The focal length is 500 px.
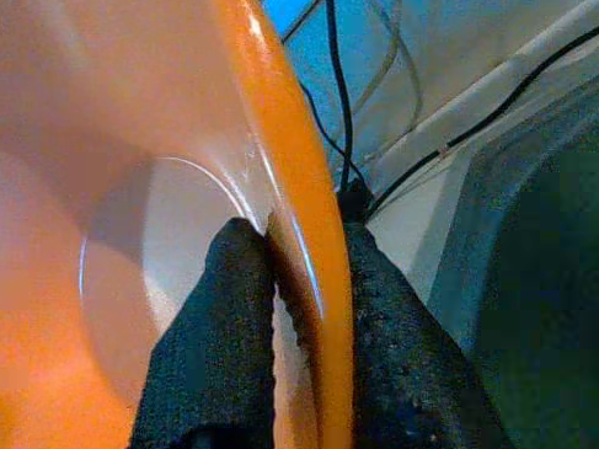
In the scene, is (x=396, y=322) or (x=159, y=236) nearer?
(x=396, y=322)

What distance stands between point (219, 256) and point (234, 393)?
0.088 ft

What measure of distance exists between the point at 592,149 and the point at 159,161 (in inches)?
12.02

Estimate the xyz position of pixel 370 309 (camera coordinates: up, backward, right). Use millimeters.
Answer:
(-12, -69, 10)

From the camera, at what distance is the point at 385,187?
0.540m

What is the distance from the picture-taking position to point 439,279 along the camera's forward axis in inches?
12.83

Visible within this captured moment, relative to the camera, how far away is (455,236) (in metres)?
0.354

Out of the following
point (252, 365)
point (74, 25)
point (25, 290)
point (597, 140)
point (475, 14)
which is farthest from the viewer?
point (475, 14)

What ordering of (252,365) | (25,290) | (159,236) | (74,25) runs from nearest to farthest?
(252,365), (74,25), (159,236), (25,290)

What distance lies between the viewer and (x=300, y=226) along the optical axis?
0.068 m

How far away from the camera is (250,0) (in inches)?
2.87

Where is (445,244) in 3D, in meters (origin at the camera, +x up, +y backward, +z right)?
(-0.014, -0.357, 0.103)

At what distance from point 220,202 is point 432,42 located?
1.222 feet

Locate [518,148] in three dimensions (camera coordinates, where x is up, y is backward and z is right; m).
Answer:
(0.058, -0.384, 0.166)

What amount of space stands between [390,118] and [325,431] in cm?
47.8

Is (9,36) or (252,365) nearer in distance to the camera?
(252,365)

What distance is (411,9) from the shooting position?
43.1 centimetres

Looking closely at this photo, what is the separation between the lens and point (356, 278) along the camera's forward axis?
0.073 meters

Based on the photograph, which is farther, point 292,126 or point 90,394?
point 90,394

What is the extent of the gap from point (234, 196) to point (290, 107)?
70 mm

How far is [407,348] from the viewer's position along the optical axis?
6.4 cm

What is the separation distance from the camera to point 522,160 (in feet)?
1.205
